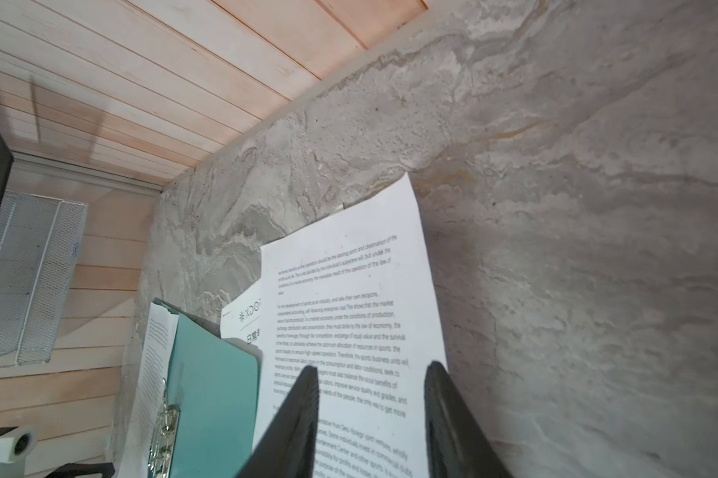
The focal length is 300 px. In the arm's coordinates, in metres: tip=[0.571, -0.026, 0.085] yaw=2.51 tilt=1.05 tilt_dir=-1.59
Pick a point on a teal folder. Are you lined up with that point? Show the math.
Teal folder: at (213, 373)
Going straight down, the gripper lands at: (462, 360)
Offset right in the picture ≈ -0.295 m
Offset up in the picture ≈ -0.034 m
Picture right, in the arm's axes = (cos(yaw), sin(yaw)) = (cos(2.51), sin(2.51)) = (-0.807, 0.590)
Picture up, in the arm's axes = (-sin(yaw), cos(yaw)) = (-0.590, -0.807)
Move = offset right × picture right + offset up × picture up = -0.295 × (-0.807, 0.590) + (-0.034) × (-0.590, -0.807) = (0.258, -0.147) m
New position = tip + move = (0.571, -0.026) + (0.258, -0.147) = (0.829, -0.173) m
Distance to move = √(0.258² + (-0.147)²) = 0.297 m
Lined up (within 0.02 m)? 0.297 ≥ 0.02, so no
